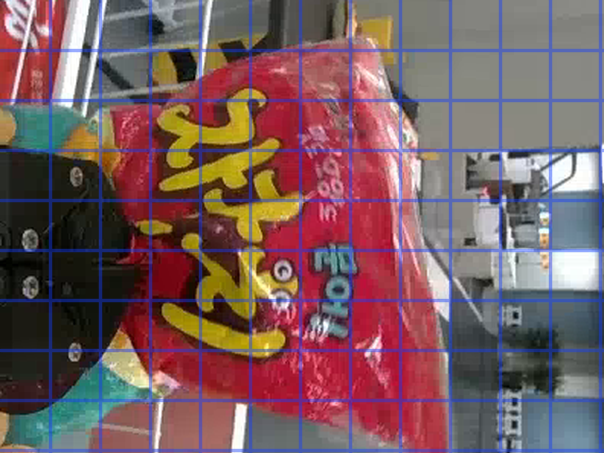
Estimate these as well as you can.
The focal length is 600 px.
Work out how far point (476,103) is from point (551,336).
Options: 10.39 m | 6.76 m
10.39 m
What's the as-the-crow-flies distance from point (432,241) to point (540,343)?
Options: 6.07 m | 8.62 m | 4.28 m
6.07 m
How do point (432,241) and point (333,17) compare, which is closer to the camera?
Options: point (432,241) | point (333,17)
point (333,17)
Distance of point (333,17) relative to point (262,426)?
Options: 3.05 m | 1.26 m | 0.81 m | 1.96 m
1.96 m
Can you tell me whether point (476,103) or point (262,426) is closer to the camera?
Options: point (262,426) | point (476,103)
point (476,103)
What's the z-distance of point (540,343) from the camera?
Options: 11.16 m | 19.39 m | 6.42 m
11.16 m
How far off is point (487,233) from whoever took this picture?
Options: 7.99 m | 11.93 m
7.99 m
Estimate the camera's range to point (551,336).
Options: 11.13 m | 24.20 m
11.13 m
